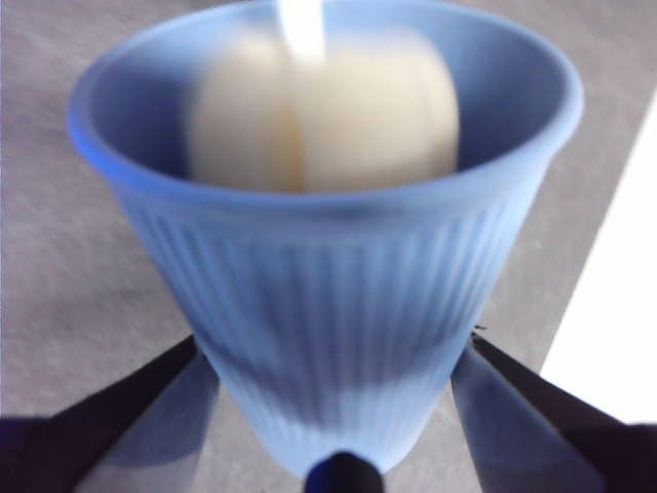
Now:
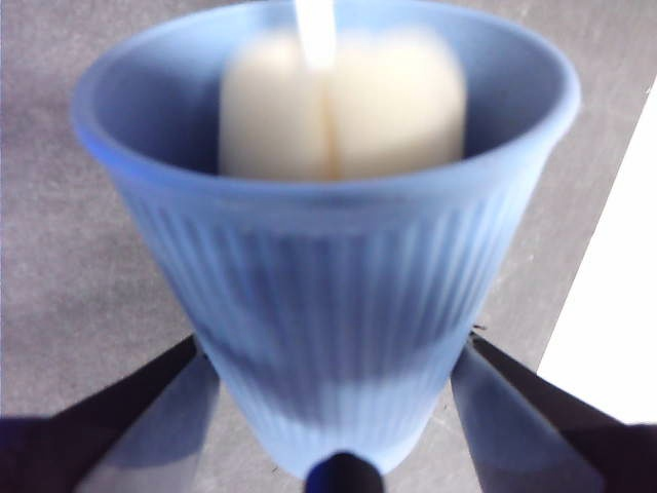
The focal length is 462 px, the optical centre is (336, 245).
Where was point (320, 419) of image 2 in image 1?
moved
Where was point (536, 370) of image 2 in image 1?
[540, 365]
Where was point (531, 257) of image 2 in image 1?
[537, 244]
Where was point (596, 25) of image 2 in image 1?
[605, 1]
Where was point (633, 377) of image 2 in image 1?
[643, 372]
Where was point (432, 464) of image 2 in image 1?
[434, 456]
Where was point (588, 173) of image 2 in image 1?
[597, 159]
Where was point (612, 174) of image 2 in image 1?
[622, 162]
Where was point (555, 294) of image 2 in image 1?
[563, 286]
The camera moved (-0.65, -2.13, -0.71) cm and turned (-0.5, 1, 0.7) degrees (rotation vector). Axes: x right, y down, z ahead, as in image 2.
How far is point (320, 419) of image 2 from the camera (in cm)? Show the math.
In image 1: it moved, so can't triangulate
Estimated depth ≈ 9.3 cm
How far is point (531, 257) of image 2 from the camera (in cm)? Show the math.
In image 1: (537, 244)
Lens distortion: small
With the camera's turn undone = (537, 244) rotated by (0.5, -1, -0.7) degrees = (527, 238)
Parallax in y = 238 - 257 = -19 px
Pixels from centre = 238 - 245 = -7 px
Depth = (focal length · move down - pixels from centre · move ahead) / parallax = (462 · (-2.13) - (-7) · (-0.71)) / (-19) = (-984.06 - 4.97) / (-19) = -989.03 / (-19) = 52.1 cm
